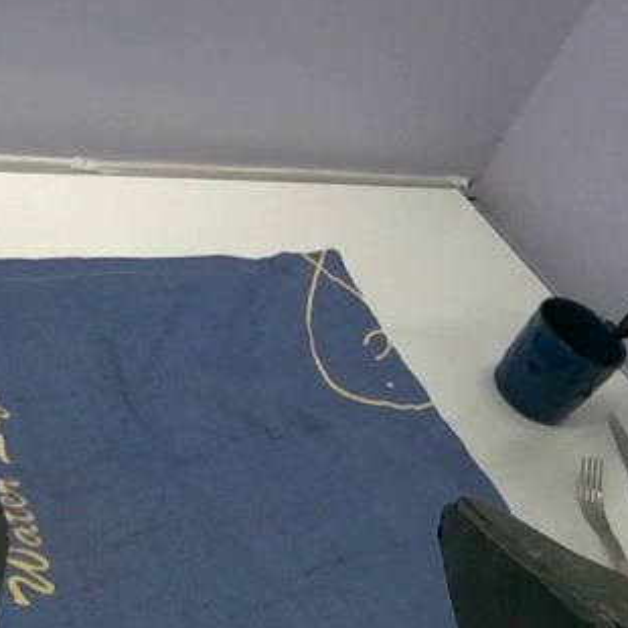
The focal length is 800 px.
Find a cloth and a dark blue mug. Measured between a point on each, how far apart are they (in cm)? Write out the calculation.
Cloth: at (211, 450), depth ≈ 55.7 cm
Dark blue mug: at (566, 349), depth ≈ 67.8 cm
Difference across the image ≈ 30.9 cm
Depth difference = 67.8 - 55.7 = 12.1 cm
Total distance = √(difference across the image² + depth difference²) = √(30.9² + 12.1²) = 33.2 cm
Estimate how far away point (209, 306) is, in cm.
65.2
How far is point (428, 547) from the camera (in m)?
0.57
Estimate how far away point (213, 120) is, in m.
0.80
